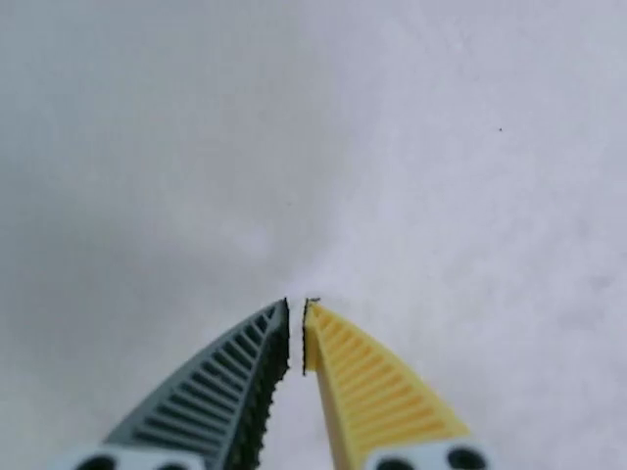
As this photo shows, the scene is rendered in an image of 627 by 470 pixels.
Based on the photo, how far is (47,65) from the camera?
0.465 feet

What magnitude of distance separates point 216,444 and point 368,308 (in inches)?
3.56

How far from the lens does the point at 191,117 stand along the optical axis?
146 mm

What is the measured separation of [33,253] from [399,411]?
5.15 inches

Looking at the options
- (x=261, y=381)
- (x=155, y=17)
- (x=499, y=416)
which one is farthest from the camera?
(x=499, y=416)

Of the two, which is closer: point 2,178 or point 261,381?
point 261,381

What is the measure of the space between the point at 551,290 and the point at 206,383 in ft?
0.428

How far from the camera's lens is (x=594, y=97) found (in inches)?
6.09

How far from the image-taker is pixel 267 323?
116 millimetres

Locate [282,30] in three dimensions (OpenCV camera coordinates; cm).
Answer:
(-1.0, -6.7, 14.5)

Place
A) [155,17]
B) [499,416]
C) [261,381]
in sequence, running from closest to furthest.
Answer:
[261,381], [155,17], [499,416]

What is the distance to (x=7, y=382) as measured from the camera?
6.14 inches

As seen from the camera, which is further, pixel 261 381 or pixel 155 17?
pixel 155 17

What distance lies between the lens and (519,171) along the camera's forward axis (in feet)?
0.515

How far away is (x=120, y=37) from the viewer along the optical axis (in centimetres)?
14.1

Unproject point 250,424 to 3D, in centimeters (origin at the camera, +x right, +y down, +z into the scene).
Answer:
(-1.3, 3.7, 8.8)

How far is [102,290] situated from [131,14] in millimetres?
91

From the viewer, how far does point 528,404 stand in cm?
16.9

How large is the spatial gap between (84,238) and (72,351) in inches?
1.58

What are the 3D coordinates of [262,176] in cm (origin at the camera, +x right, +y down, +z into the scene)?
(-1.8, -2.0, 15.0)

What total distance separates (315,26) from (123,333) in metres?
0.123

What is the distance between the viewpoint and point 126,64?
0.143 metres
